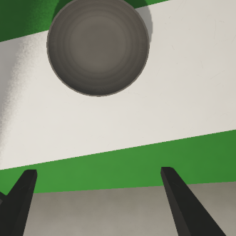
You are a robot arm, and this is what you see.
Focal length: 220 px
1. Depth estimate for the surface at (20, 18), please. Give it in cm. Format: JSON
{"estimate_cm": 34.8}
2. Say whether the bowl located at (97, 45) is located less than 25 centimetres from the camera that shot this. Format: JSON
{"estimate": false}
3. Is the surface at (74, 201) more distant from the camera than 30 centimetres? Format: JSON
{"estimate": true}
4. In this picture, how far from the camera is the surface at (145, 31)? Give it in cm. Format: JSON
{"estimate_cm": 34.1}
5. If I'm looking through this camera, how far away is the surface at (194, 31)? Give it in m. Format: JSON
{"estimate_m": 0.384}
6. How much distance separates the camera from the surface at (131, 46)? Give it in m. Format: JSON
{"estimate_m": 0.377}
